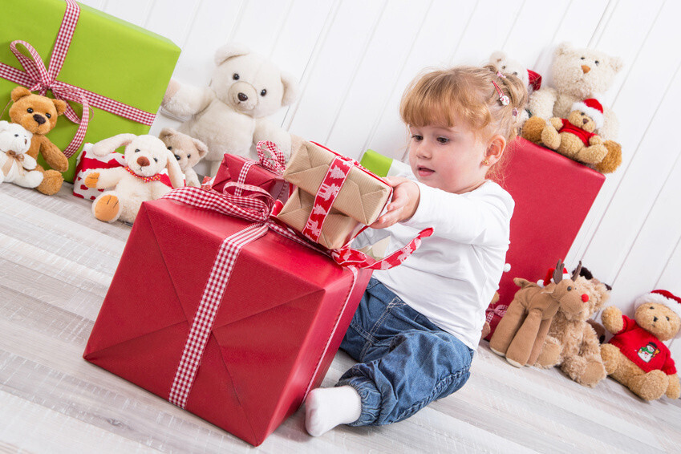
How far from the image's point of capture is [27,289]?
823mm

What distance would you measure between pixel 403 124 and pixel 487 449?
1.16 metres

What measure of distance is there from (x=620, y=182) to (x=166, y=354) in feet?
5.68

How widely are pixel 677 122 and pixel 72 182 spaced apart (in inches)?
74.6

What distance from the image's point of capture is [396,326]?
3.42ft

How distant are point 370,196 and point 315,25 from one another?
1295mm

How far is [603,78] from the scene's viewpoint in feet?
5.81

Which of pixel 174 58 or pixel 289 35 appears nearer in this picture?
pixel 174 58

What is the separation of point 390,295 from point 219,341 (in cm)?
48

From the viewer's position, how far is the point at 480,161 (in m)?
1.12

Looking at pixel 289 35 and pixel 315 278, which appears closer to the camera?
pixel 315 278

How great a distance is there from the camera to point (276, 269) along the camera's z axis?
634 millimetres

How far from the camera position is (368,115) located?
1.87 metres

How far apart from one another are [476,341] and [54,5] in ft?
3.95

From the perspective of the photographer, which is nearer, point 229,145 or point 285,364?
point 285,364

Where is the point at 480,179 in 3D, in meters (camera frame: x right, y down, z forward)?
(0.28, -0.10, 1.15)

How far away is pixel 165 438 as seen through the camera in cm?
63

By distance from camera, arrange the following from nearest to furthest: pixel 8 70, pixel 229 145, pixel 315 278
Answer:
1. pixel 315 278
2. pixel 8 70
3. pixel 229 145

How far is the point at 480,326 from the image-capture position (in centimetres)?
109

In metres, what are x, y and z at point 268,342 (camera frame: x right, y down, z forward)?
(-0.08, 0.13, 0.65)

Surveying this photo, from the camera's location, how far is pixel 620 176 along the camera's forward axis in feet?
6.32

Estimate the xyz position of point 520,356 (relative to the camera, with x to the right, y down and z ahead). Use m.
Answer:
(0.48, 0.34, 1.51)

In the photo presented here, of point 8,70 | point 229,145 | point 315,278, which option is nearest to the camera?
point 315,278
